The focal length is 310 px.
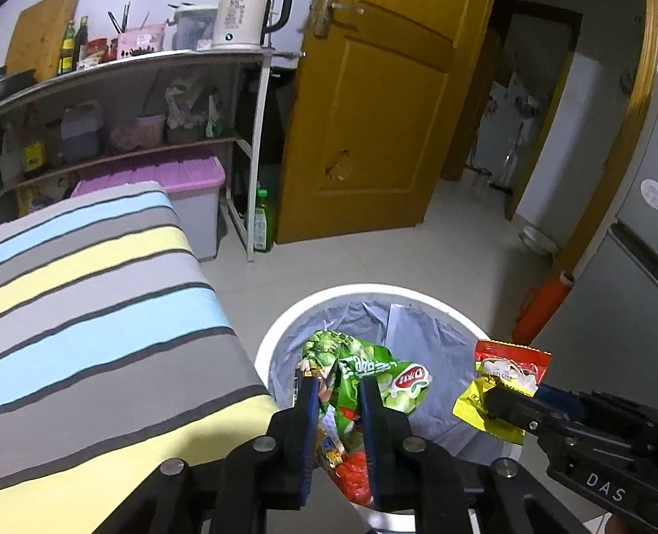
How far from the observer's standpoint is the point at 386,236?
1442 mm

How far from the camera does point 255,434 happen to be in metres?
0.138

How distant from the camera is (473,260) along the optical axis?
146.2cm

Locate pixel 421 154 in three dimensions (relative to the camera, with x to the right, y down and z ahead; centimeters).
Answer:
(41.5, -52.9, 129.5)

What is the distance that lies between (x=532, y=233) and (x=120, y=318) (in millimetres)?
2334

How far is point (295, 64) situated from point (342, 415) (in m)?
1.254

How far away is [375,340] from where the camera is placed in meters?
0.343

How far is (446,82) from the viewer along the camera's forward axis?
1083mm

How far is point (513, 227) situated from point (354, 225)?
1.530 m

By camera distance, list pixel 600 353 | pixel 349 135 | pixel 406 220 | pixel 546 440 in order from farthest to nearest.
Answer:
pixel 406 220 > pixel 349 135 > pixel 600 353 > pixel 546 440

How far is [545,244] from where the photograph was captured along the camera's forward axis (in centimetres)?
175.4

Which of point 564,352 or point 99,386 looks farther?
point 564,352

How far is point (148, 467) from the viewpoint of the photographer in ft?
0.352

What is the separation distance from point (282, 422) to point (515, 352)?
15.2 centimetres

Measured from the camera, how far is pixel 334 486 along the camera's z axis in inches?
4.83

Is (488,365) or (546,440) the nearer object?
(546,440)

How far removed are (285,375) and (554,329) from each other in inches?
21.49

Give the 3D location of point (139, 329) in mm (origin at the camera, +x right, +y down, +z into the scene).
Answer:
(-130, 38, 175)

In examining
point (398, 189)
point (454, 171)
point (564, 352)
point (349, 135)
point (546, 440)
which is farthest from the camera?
point (454, 171)

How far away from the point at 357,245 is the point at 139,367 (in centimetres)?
120.1

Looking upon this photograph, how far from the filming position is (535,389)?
14.5 cm

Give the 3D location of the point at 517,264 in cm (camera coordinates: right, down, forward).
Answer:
(111.7, -4.7, 157.1)

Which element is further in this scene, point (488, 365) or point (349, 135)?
point (349, 135)
